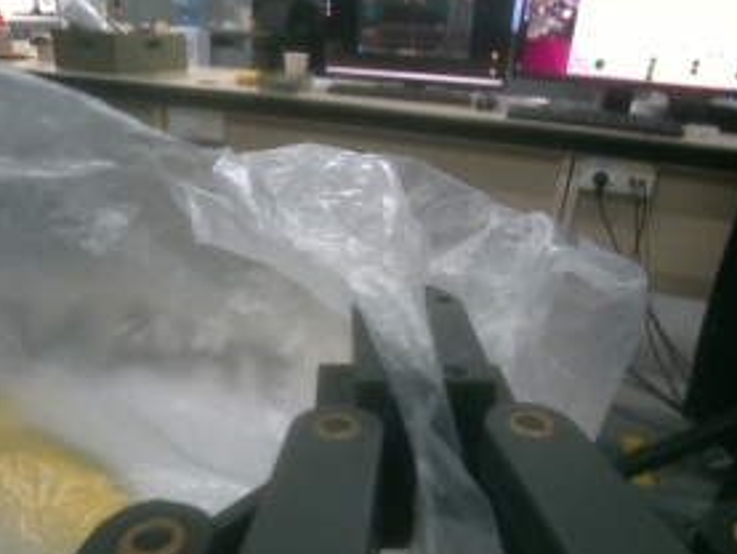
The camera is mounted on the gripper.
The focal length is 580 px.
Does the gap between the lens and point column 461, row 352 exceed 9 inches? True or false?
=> False.
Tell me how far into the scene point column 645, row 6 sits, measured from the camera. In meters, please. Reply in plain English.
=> In camera coordinates, point column 645, row 6 has a depth of 1.562 meters.
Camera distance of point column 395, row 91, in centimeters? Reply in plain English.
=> From the lens, point column 395, row 91 is about 189.2 centimeters away.
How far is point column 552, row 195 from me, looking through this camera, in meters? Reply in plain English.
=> In this image, the depth of point column 552, row 195 is roughly 1.613 meters.
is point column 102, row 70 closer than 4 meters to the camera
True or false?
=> True.
